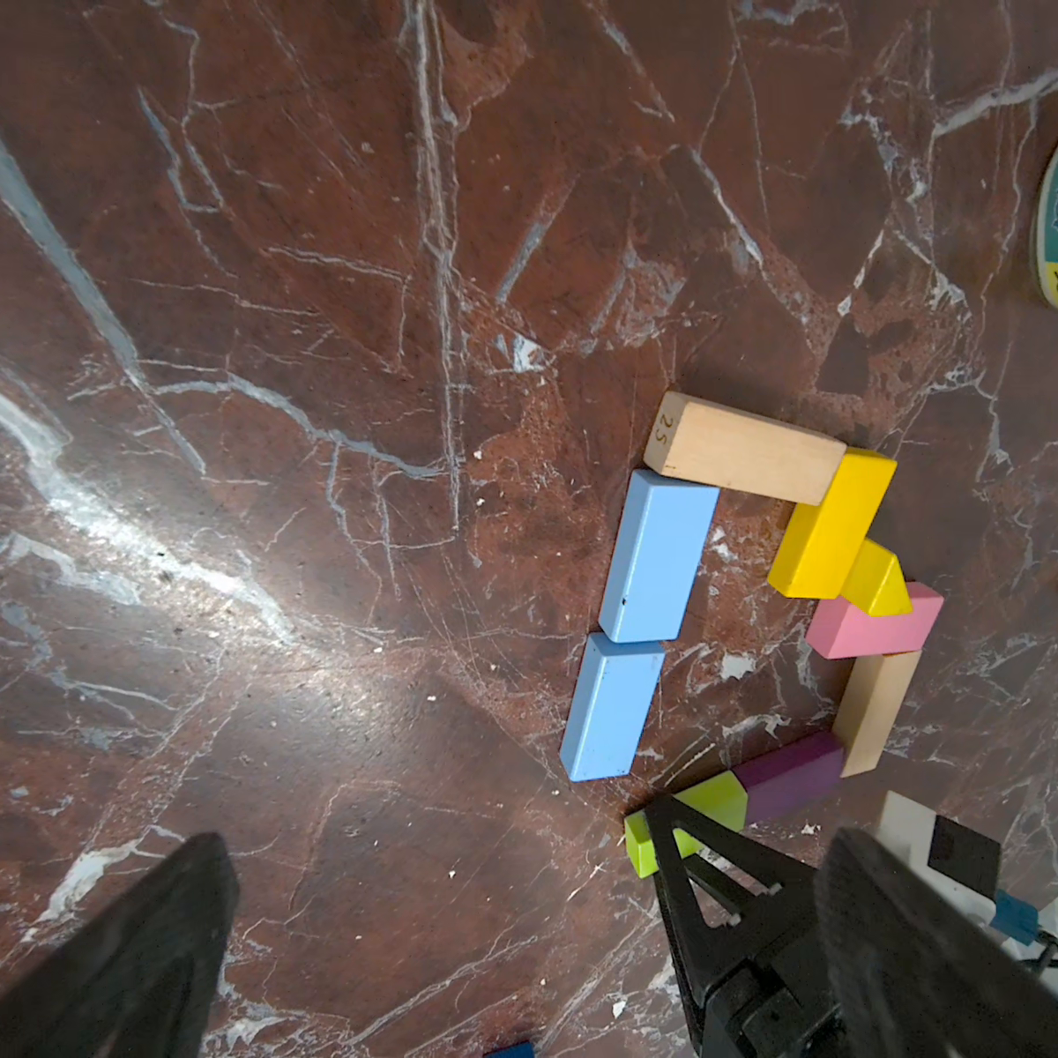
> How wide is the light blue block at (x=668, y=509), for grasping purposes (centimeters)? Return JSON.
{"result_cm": 3.2}
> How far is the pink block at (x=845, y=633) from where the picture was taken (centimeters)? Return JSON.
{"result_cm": 26.7}
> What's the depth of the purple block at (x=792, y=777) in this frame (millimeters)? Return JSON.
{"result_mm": 303}
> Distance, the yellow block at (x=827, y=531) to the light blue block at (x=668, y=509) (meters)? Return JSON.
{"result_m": 0.077}
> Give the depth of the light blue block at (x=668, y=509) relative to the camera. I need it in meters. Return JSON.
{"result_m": 0.208}
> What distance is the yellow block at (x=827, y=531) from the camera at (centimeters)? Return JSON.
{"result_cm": 23.8}
